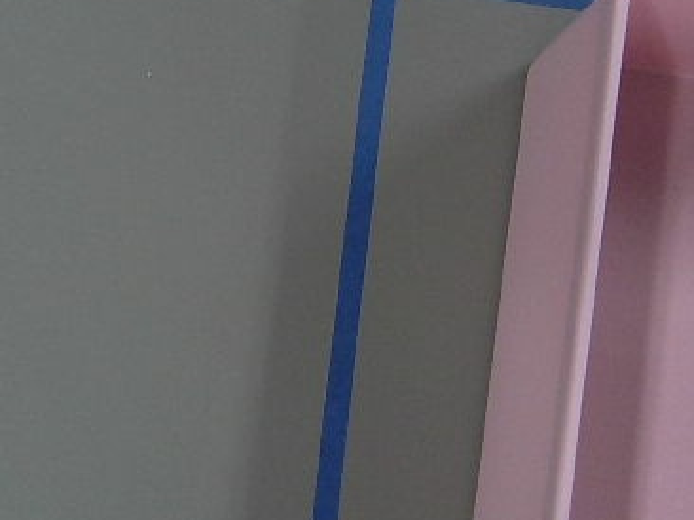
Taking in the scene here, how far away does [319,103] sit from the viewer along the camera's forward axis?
0.358m

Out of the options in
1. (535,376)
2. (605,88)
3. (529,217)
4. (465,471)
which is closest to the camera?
(605,88)

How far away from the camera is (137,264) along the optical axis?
1.139ft

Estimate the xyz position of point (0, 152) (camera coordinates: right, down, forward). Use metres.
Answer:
(-0.138, -0.042, 0.339)

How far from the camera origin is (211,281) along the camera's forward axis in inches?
13.84

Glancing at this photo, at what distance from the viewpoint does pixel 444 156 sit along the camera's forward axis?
367mm

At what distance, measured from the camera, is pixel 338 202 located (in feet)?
1.180

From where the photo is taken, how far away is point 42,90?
341 mm

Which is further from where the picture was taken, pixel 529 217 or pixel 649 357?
pixel 649 357

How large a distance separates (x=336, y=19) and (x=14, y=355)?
0.616 ft

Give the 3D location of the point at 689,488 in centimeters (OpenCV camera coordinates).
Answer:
(13.5, 9.0, 37.9)

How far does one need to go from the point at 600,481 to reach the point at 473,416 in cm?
5.6

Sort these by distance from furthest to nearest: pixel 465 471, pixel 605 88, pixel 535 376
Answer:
pixel 465 471 → pixel 535 376 → pixel 605 88

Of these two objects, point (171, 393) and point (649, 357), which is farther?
point (649, 357)

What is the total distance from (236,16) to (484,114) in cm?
11.0

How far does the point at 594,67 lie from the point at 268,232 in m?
0.139

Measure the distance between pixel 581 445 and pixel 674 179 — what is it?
115 millimetres

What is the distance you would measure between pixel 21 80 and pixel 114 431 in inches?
5.71

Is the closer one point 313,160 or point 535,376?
point 535,376

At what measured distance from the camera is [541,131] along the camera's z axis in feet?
1.112

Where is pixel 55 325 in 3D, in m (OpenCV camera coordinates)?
(-0.115, 0.026, 0.342)

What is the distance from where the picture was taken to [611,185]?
37.5 centimetres

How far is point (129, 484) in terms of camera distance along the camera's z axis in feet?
1.137
